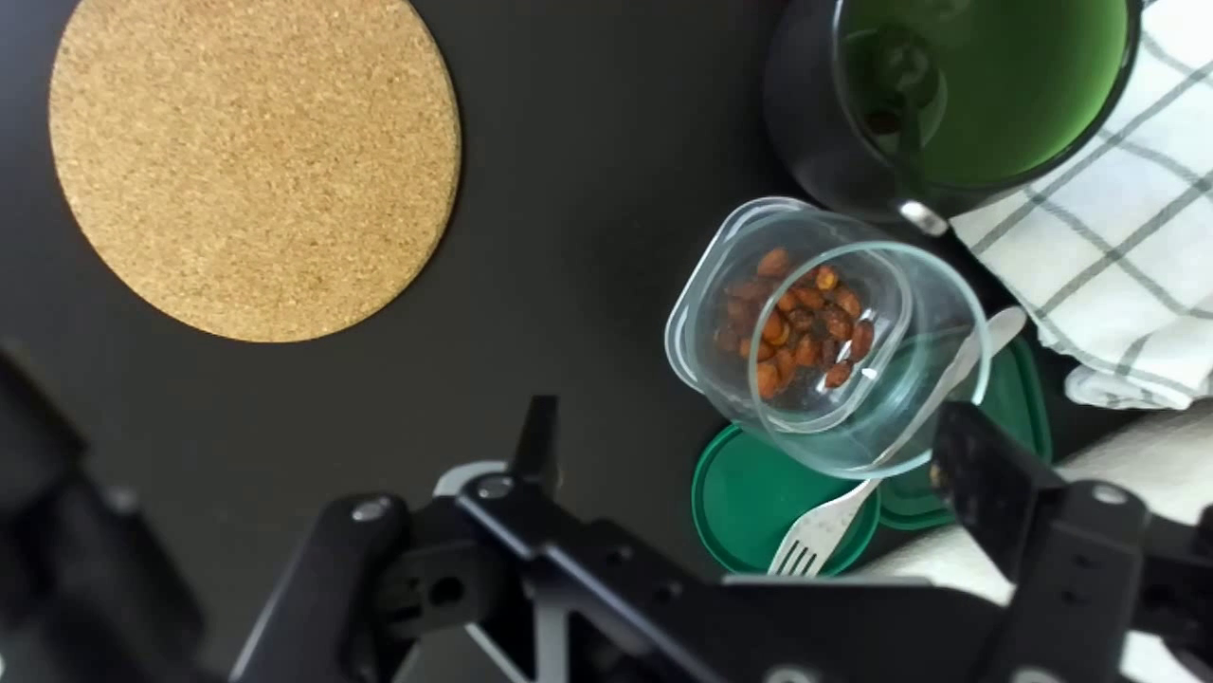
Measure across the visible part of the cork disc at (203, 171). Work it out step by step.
True size ≈ 18.7 cm
Edge pixels: (55, 171), (459, 171)
Size in the image = 459 - 55 = 404 px
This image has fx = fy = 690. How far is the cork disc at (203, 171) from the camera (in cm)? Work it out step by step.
Distance = focal length × true size / size in the image = 690 × 18.7 / 404 = 31.9 cm
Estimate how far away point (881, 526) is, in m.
0.35
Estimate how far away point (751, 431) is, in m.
0.32
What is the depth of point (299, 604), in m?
0.09
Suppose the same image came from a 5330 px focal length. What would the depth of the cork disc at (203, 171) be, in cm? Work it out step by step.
Distance = focal length × true size / size in the image = 5330 × 18.7 / 404 = 246.7 cm
